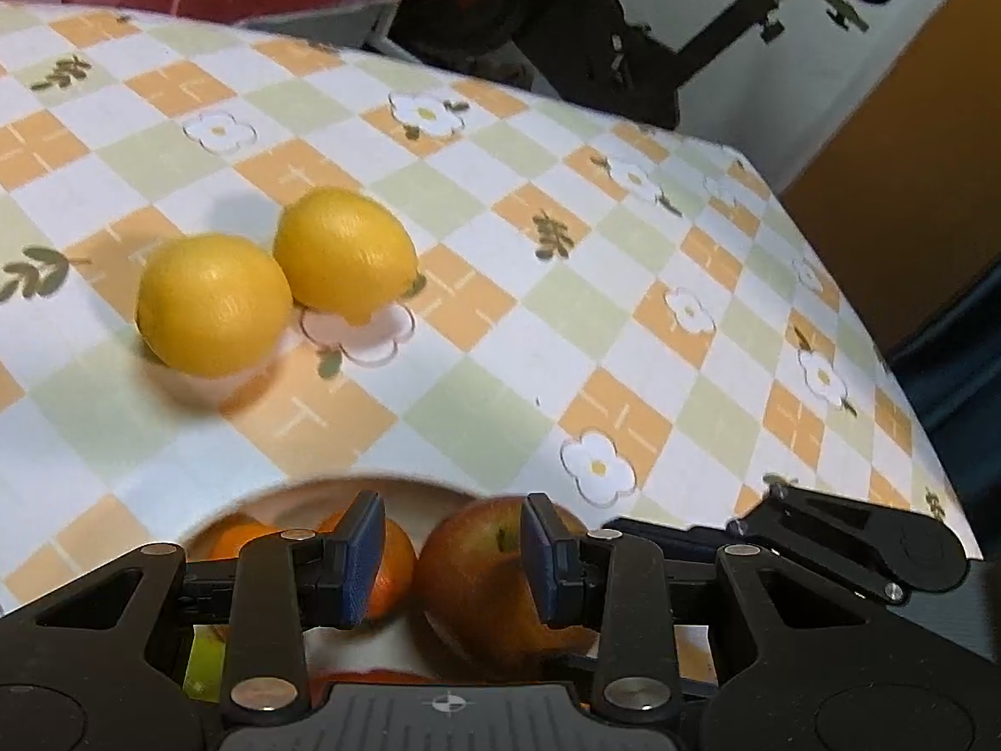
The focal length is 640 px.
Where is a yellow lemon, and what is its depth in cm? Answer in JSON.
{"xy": [215, 303], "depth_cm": 21.6}
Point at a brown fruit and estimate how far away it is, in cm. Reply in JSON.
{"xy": [474, 598], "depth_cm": 15.2}
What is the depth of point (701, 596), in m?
0.09
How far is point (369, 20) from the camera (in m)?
1.22
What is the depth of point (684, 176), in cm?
54.2
